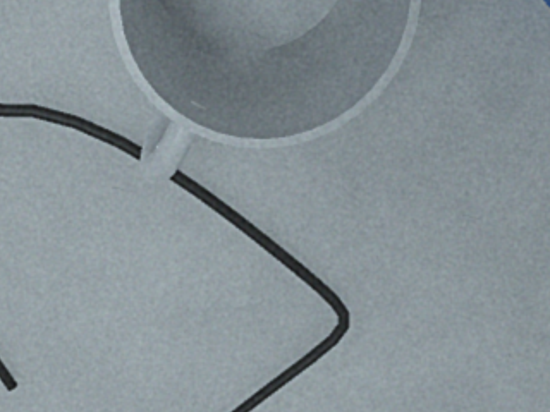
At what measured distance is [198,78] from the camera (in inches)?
12.41

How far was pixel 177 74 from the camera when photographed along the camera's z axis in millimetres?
302

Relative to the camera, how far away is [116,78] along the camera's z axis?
37.5 cm

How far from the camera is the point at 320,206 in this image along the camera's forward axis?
40.6 cm

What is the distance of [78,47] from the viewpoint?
14.50 inches

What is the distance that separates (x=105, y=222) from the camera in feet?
1.317

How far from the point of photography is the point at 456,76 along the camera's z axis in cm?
38.5

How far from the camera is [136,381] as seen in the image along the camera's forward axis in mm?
438
